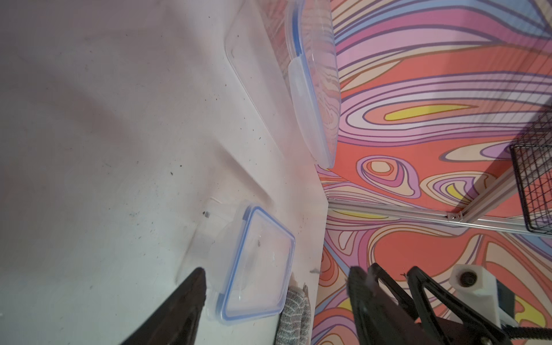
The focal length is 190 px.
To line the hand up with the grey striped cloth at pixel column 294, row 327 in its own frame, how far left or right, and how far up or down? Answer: 33mm right, 337mm down.
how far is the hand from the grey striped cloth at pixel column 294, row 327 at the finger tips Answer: 367mm.
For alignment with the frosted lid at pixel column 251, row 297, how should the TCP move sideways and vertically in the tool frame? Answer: 23mm left, 85mm down.
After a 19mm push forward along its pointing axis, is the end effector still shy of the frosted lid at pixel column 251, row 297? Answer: Yes.
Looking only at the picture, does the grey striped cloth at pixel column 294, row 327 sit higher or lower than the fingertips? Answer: Lower.
